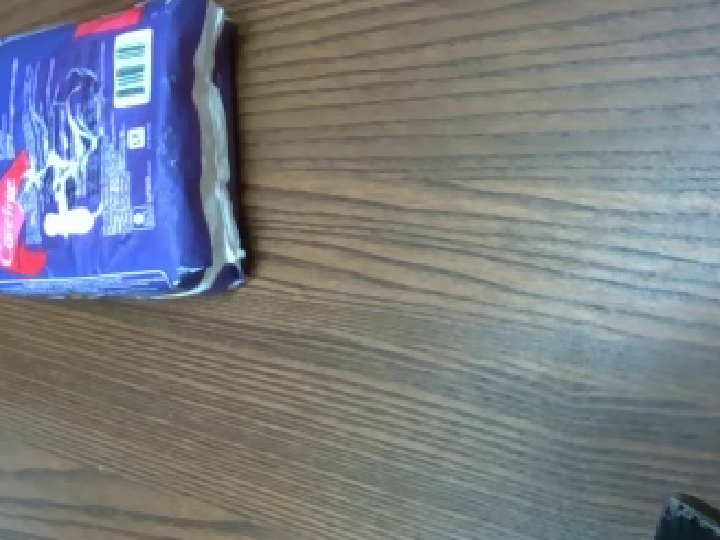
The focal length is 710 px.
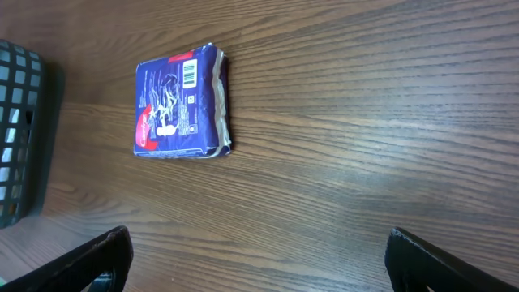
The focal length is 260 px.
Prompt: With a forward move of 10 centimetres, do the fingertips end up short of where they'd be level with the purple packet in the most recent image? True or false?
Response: true

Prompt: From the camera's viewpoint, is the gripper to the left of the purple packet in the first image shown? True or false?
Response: false

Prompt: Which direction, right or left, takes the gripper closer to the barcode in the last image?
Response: left

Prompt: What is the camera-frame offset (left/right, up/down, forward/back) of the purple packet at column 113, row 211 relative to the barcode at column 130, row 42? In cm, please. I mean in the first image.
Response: left: 0.7 centimetres, then down: 7.2 centimetres, then back: 0.0 centimetres

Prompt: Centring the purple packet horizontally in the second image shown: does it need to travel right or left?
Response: right

